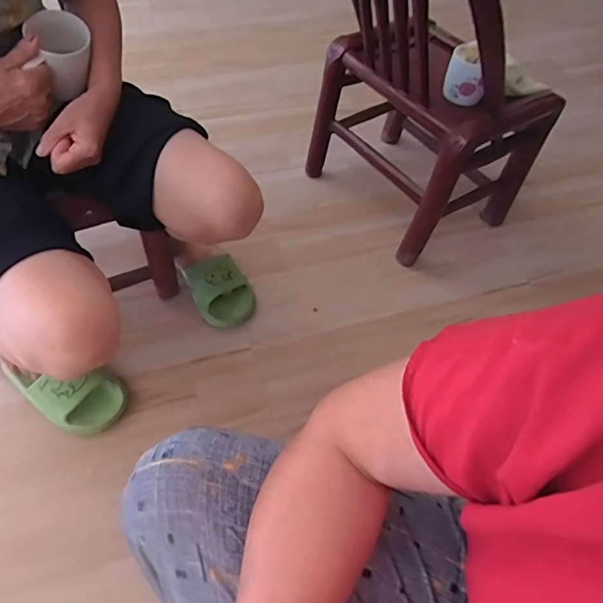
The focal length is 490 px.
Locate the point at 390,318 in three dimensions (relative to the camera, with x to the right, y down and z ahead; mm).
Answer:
(165, 29, 961)

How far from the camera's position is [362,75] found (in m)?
0.932

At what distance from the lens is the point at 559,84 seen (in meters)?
1.692

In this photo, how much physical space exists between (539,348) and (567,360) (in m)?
0.014

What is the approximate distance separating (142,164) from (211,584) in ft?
1.671

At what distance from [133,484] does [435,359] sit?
0.863ft

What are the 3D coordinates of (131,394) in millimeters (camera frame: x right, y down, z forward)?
(-293, 156, 838)

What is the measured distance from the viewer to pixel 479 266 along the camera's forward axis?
3.514 feet

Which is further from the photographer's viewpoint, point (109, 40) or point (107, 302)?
point (109, 40)

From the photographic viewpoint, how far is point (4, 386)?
81.5 centimetres

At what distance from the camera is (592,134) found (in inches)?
51.75

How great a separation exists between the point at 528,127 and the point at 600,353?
813mm

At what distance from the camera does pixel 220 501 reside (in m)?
0.392

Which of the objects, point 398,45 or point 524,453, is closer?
point 524,453

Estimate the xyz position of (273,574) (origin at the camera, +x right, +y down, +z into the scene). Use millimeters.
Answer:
(-21, 182, 352)

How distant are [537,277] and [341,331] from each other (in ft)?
1.436

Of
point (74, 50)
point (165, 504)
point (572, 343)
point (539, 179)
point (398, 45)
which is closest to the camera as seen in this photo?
point (572, 343)

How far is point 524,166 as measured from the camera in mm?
1013

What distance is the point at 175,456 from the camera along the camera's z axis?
40.3 centimetres

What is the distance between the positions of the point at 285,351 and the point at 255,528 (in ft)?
1.787

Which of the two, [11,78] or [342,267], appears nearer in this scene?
[11,78]

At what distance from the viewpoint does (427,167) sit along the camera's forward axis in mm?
1243

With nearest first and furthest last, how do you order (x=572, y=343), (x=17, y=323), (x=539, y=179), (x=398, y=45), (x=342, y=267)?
(x=572, y=343) < (x=17, y=323) < (x=398, y=45) < (x=342, y=267) < (x=539, y=179)
